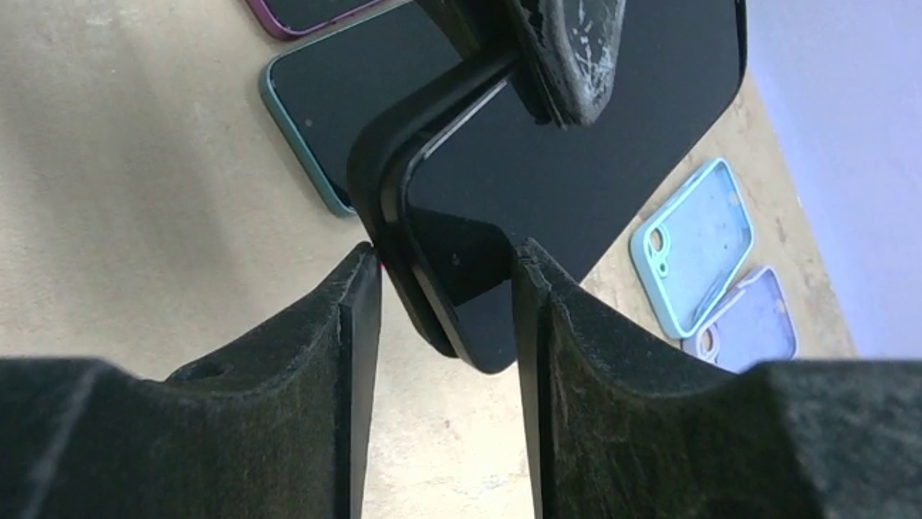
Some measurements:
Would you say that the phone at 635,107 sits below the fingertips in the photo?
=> No.
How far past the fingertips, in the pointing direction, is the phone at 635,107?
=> 4.3 cm.
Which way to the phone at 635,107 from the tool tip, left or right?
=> Right, no doubt.
